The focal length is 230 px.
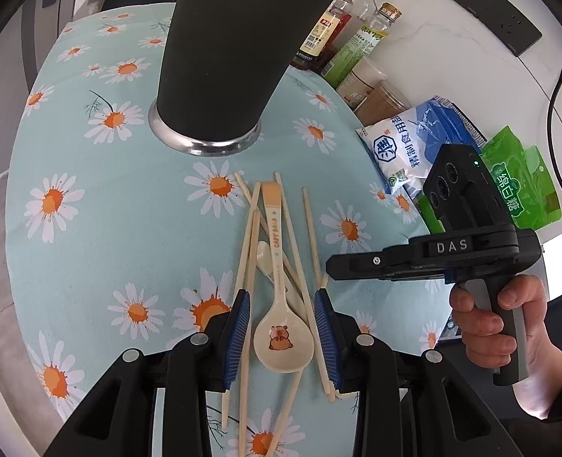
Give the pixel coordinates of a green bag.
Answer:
[516,182]

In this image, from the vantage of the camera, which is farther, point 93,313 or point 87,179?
point 87,179

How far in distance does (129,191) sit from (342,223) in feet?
0.650

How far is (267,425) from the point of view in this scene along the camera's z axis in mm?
124

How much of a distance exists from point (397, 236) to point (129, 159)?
0.302 m

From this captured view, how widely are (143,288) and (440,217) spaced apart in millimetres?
255

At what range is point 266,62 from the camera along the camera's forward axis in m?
0.133

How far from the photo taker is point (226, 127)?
183 millimetres

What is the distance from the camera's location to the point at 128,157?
0.160 metres

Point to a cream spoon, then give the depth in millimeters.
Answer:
[283, 340], 155 millimeters

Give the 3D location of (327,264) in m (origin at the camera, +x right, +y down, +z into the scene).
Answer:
(0.037, 0.028, 0.178)

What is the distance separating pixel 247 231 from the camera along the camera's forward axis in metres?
0.182

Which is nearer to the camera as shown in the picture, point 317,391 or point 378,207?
point 317,391

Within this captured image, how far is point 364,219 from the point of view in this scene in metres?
0.250

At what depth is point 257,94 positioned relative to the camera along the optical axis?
16.5 centimetres

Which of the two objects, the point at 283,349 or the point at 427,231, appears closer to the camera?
the point at 283,349

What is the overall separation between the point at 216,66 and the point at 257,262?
14.5 centimetres

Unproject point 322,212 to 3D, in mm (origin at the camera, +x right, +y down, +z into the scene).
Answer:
(41, -16, 226)

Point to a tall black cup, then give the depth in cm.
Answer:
[222, 61], 12.1 cm

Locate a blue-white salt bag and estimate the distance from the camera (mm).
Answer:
[415, 144], 286 mm

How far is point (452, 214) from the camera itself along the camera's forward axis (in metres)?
0.163
